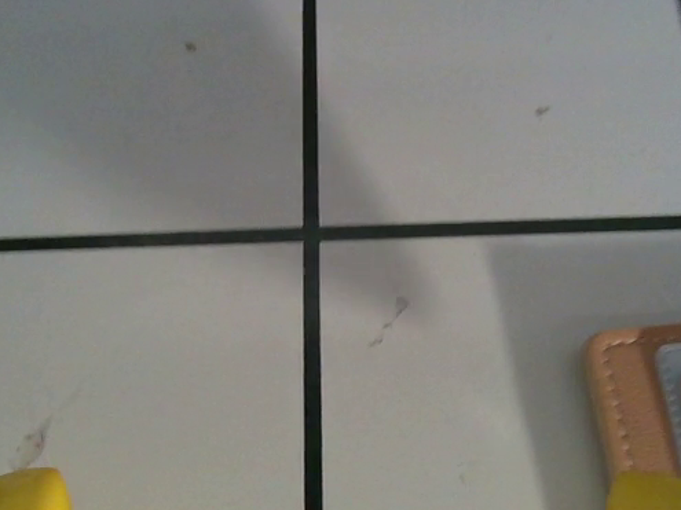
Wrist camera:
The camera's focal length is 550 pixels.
how far should the hand go to the side and up or down to be in front of the card holder at (x=625, y=382)
Report lengths in metres.
Right by 0.061 metres / up by 0.006 metres.
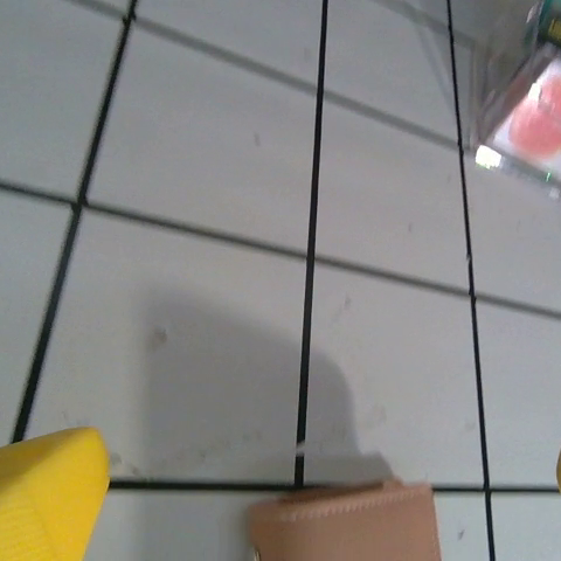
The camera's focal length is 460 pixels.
how far should the hand go to the side and up or down to be in front of the salmon-tan leather card holder at (x=380, y=520)
Report lengths in metres.
Right by 0.019 metres / down by 0.084 metres.
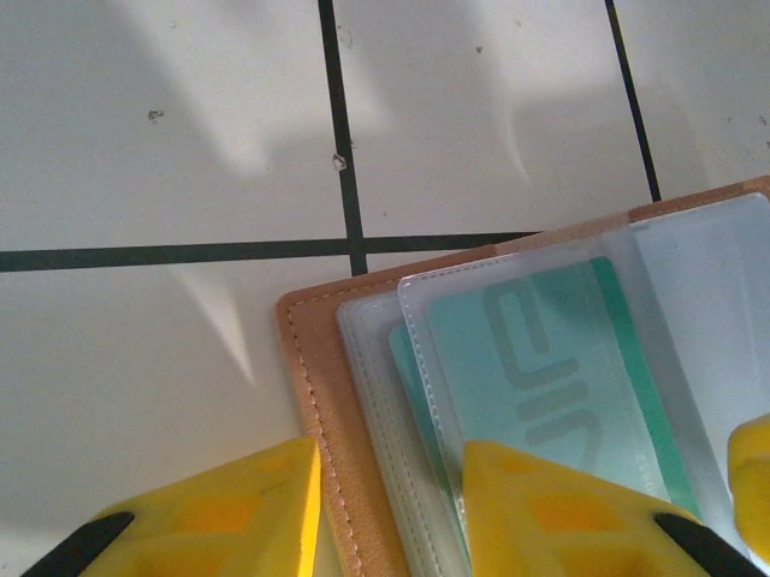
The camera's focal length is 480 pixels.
how far should the hand go to the side and up or down to be in front of the sleeved teal card at (x=544, y=366)
Report lengths in metres.
Right by 0.036 metres / up by 0.007 metres.
